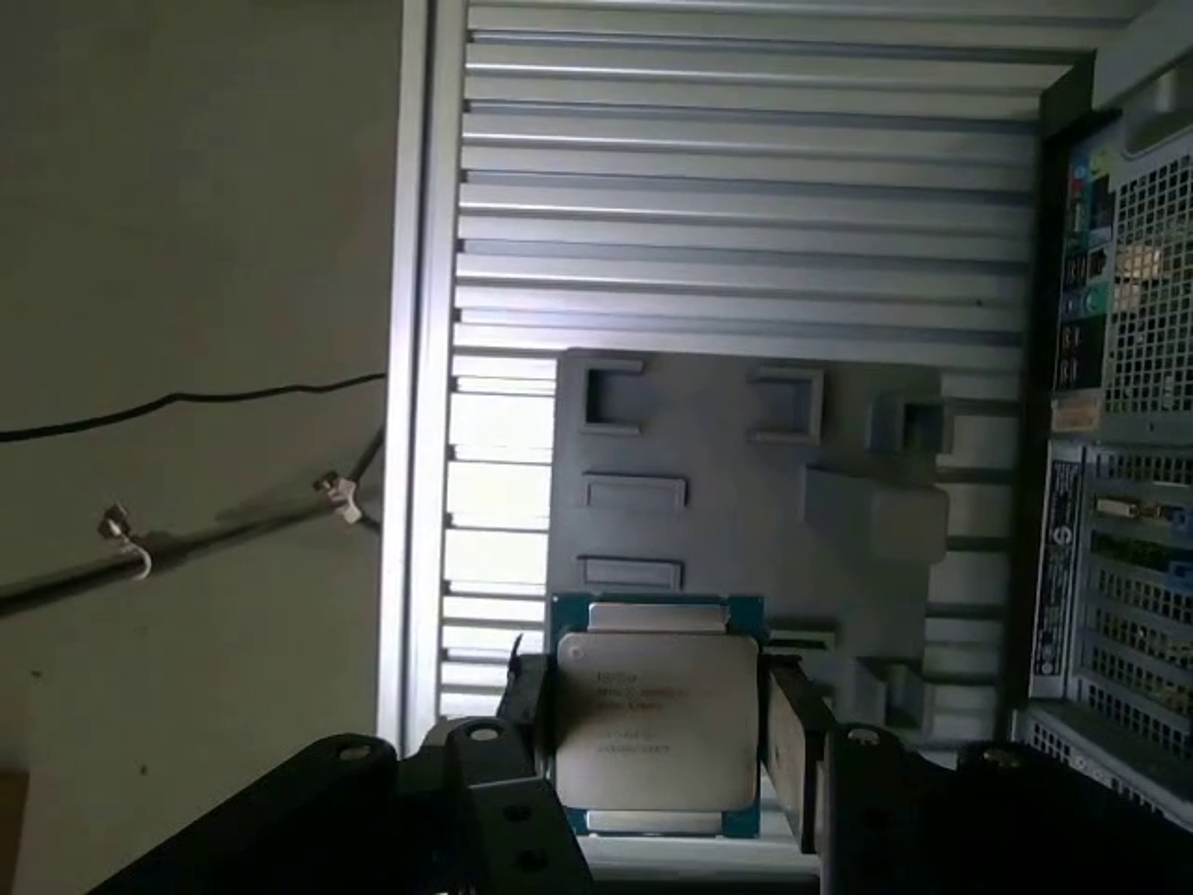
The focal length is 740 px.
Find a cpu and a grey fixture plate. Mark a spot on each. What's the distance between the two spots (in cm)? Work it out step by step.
Cpu: at (657, 716), depth: about 15.6 cm
Grey fixture plate: at (746, 485), depth: about 41.6 cm
Difference across the image: about 8.1 cm
Depth difference = 41.6 - 15.6 = 26.0 cm
Distance = sqrt(difference across the image^2 + depth difference^2) = sqrt(8.1^2 + 26.0^2) = 27.2 cm
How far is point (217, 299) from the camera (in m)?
1.24
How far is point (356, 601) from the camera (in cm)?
125.7
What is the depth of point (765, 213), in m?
0.42
